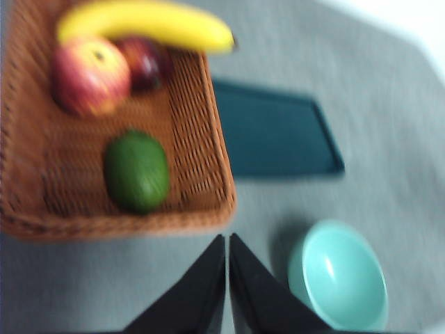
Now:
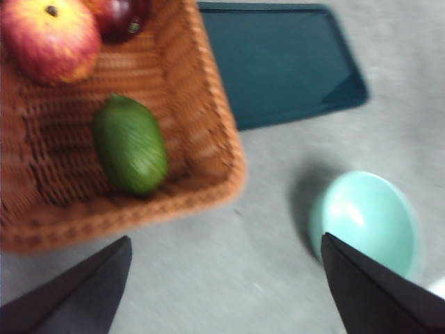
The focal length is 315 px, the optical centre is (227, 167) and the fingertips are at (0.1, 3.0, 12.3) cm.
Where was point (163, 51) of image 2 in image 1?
[176, 107]
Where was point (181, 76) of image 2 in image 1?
[188, 124]
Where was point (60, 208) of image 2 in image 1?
[60, 216]
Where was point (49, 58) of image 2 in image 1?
[88, 89]
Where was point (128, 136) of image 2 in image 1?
[141, 159]
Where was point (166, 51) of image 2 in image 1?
[179, 106]
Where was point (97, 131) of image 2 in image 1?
[114, 154]
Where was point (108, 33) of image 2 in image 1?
[137, 84]
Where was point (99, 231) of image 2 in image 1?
[98, 232]
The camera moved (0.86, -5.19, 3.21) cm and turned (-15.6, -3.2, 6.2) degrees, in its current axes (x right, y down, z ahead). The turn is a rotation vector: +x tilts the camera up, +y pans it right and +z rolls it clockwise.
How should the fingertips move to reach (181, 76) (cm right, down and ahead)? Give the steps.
In image 1: (188, 124)
Lens distortion: small
Without the rotation = (188, 124) rotated by (15.6, 3.2, -6.2) degrees = (194, 36)
Disparity in y = 36 - 76 = -40 px
Pixels from centre = 36 - 167 = -131 px
Depth = (focal length * move down - pixels from centre * move ahead) / disparity = (315 * (-5.19) - (-131) * 3.21) / (-40) = (-1634.85 - (-420.51)) / (-40) = -1214.34 / (-40) = 30.4 cm
Right of the camera = (x - centre x) * depth / focal length = (181 - 227) * 30.4 / 315 = -4.4 cm
Down from the camera = (y - centre y) * depth / focal length = (76 - 167) * 30.4 / 315 = -8.8 cm
From the fingertips = (right, down, depth) - fingertips = (-4.4, -8.8, 30.4) - (0.1, 3.0, 12.3) = (-4.5, -11.8, 18.1) cm
Would closing now pinch that exact spot? no
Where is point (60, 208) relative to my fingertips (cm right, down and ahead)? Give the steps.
In image 1: (60, 216)
Lens distortion: small
Without the rotation = (60, 216) rotated by (15.6, 3.2, -6.2) degrees = (85, 146)
Disparity in y = 146 - 208 = -62 px
Pixels from centre = 146 - 167 = -21 px
Depth = (focal length * move down - pixels from centre * move ahead) / disparity = (315 * (-5.19) - (-21) * 3.21) / (-62) = (-1634.85 - (-67.41)) / (-62) = -1567.44 / (-62) = 25.3 cm
Right of the camera = (x - centre x) * depth / focal length = (60 - 227) * 25.3 / 315 = -13.4 cm
Down from the camera = (y - centre y) * depth / focal length = (208 - 167) * 25.3 / 315 = 3.3 cm
From the fingertips = (right, down, depth) - fingertips = (-13.4, 3.3, 25.3) - (0.1, 3.0, 12.3) = (-13.5, 0.3, 13.0) cm
Would closing now pinch that exact spot? no
